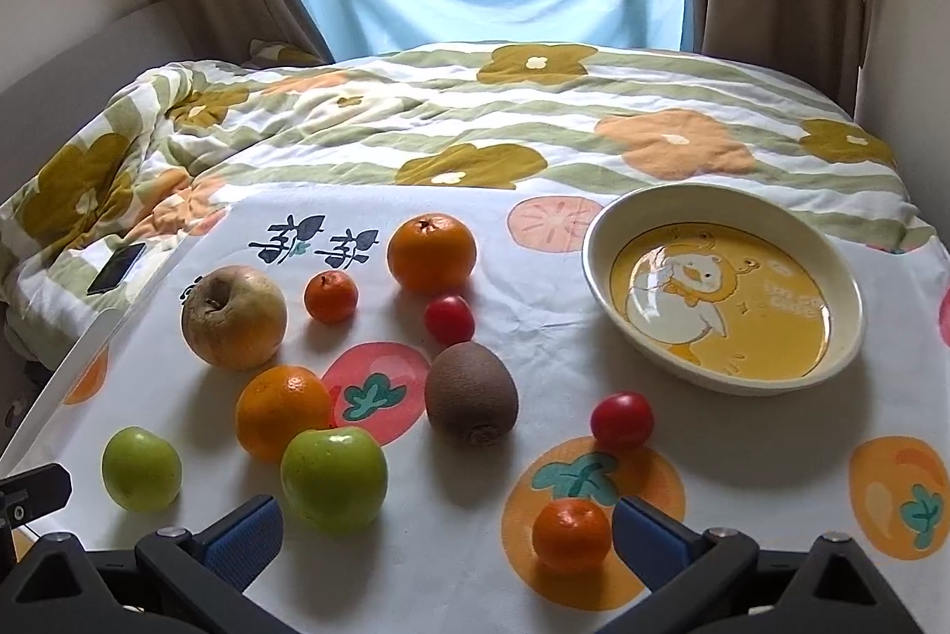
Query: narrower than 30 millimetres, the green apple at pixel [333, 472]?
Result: no
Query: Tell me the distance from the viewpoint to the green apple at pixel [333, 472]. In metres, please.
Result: I'd say 0.238 metres.
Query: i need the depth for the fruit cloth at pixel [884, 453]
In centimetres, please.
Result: Depth: 23.0 centimetres.
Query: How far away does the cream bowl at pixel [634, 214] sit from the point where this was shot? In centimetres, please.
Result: Looks like 35.7 centimetres.
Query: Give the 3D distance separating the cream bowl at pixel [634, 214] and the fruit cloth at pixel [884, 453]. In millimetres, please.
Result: Just about 244 millimetres.
